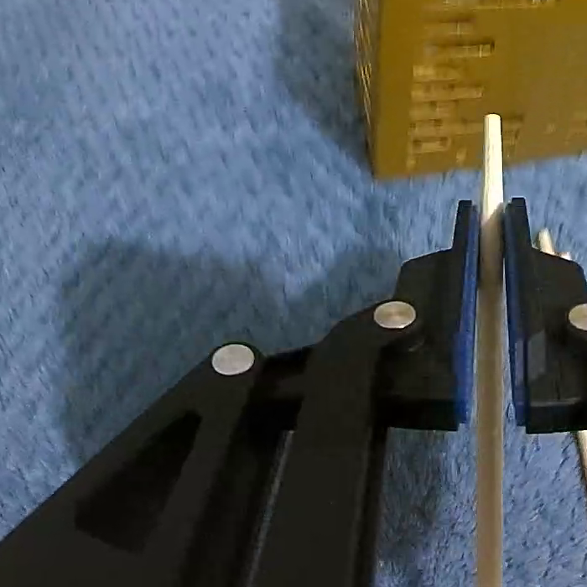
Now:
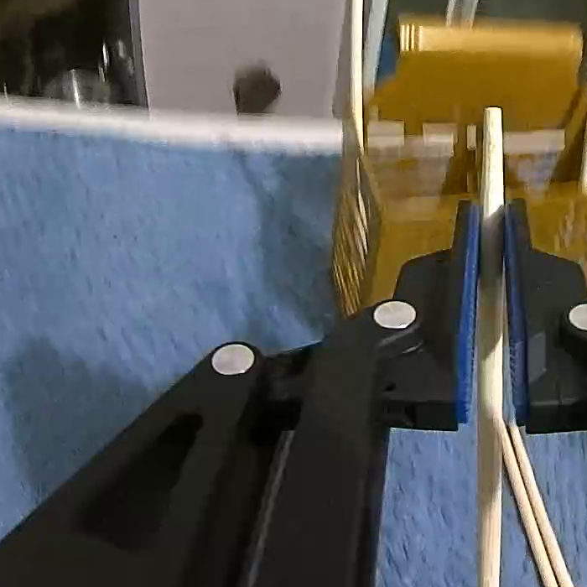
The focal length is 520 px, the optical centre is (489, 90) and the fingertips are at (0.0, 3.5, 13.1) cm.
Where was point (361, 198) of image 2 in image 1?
out of view
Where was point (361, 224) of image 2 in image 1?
out of view
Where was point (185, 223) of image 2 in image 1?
[195, 29]
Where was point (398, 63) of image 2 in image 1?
out of view
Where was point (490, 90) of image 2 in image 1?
out of view
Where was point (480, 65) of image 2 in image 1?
out of view
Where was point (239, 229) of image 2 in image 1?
[255, 30]
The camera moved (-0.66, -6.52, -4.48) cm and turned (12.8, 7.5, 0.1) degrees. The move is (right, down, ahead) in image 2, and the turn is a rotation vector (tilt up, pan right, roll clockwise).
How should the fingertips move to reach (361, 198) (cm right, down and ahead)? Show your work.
In image 1: out of view, so can't triangulate
Estimated depth ≈ 20.9 cm
Right of the camera ≈ -5.3 cm
Down from the camera ≈ 4.5 cm
From the fingertips = (right, down, depth) - fingertips = (-5.3, 4.5, 20.9) - (0.0, 3.5, 13.1) = (-5.3, 1.0, 7.8) cm
Between the fingers? no
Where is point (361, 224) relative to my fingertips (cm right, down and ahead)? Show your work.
In image 1: out of view, so can't triangulate
Estimated depth ≈ 21.2 cm
Right of the camera ≈ -5.5 cm
Down from the camera ≈ 5.7 cm
From the fingertips = (right, down, depth) - fingertips = (-5.5, 5.7, 21.2) - (0.0, 3.5, 13.1) = (-5.5, 2.2, 8.1) cm
Between the fingers? no
